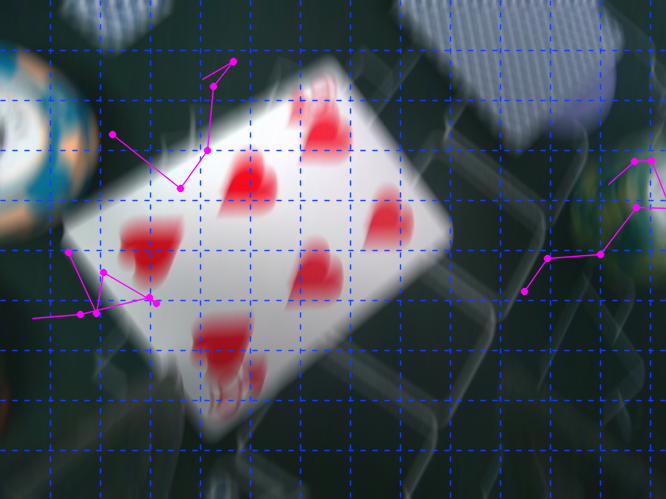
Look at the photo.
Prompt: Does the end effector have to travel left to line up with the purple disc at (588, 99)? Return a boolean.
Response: false

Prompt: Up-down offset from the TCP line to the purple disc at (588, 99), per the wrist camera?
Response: 5.8 cm up

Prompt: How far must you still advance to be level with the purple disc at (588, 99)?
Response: 7.3 cm

